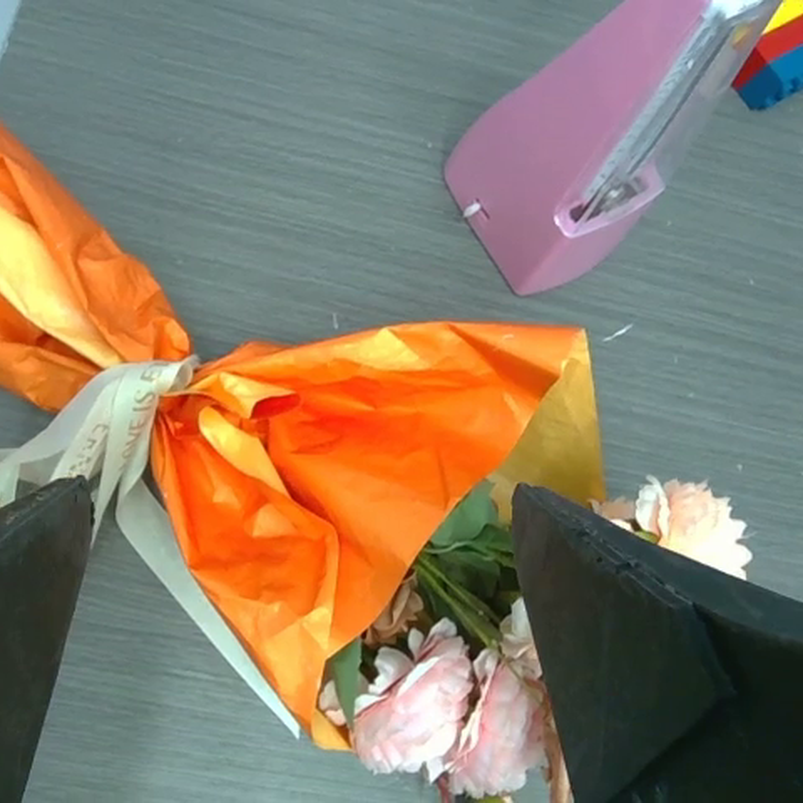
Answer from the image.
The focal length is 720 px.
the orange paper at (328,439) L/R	right
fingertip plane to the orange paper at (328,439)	137 mm
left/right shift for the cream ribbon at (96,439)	95 mm to the left
